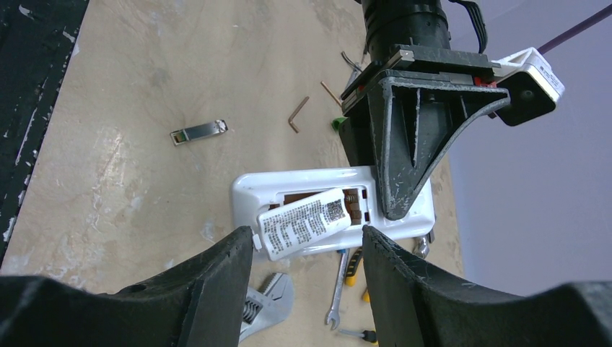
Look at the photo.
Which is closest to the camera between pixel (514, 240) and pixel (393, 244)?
Pixel (393, 244) is in front.
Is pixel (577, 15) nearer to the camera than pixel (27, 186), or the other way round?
I'd say pixel (27, 186).
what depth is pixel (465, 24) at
Maybe 78.9 cm.
